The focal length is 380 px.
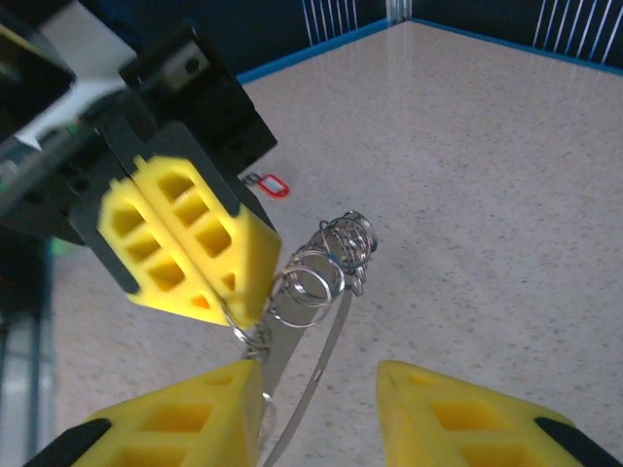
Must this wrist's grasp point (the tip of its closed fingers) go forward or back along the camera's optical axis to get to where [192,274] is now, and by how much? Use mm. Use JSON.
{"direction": "forward", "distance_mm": 32}

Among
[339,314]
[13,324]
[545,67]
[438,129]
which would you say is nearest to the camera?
[339,314]

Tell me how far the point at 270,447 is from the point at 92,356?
7.00 inches

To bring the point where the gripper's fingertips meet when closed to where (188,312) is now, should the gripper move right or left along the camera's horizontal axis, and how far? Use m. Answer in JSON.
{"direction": "left", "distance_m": 0.042}

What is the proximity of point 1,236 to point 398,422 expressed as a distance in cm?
46.0

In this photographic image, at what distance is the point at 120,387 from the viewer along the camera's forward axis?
293mm

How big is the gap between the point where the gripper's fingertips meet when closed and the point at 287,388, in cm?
19.1

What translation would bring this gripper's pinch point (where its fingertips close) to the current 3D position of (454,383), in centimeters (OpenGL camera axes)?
(2.7, 0.6, 1.8)

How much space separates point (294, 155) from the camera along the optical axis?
1.579ft

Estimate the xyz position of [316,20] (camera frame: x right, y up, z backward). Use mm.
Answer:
(8, 433, -755)

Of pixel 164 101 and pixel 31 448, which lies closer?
pixel 164 101

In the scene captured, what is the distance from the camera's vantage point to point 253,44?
2.375 feet

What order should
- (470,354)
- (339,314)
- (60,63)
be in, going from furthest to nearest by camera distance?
(339,314), (470,354), (60,63)

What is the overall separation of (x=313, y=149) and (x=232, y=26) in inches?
14.60

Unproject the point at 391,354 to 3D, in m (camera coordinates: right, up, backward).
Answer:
(0.056, -0.084, -0.272)

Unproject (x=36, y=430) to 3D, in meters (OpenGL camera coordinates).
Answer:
(-0.205, -0.143, -0.280)

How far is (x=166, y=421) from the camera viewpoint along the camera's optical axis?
0.233 ft

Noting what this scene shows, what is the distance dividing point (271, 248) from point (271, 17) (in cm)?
71.0

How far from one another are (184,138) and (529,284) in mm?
275

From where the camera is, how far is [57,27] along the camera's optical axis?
0.365 feet

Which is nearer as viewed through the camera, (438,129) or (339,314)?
(339,314)

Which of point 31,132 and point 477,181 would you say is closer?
point 31,132

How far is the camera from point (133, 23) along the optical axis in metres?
0.616

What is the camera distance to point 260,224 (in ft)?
0.435

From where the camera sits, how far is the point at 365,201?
0.394 meters

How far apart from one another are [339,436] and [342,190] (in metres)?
0.249

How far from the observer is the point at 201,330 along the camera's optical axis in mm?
317
